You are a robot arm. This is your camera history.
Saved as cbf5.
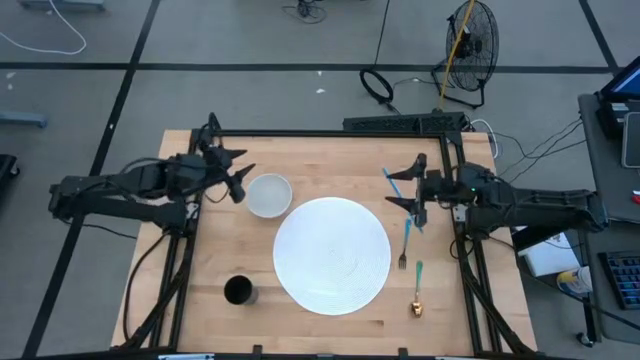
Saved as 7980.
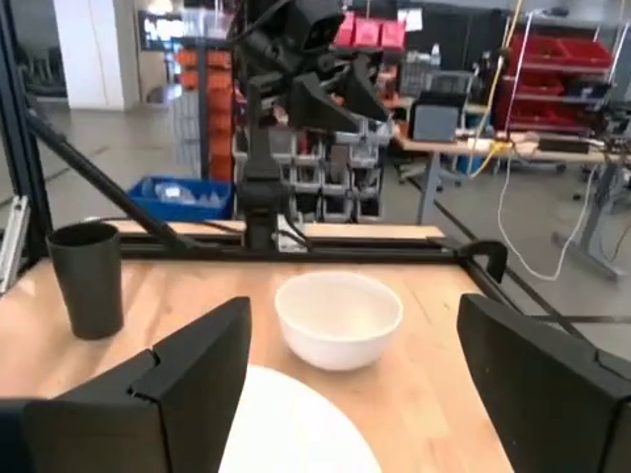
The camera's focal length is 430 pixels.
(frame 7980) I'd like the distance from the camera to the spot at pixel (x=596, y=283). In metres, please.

2.55m

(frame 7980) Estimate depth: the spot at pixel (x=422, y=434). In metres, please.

0.42m

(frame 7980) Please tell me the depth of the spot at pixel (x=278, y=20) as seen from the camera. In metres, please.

0.48m

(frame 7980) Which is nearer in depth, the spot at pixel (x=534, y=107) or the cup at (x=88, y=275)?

the cup at (x=88, y=275)

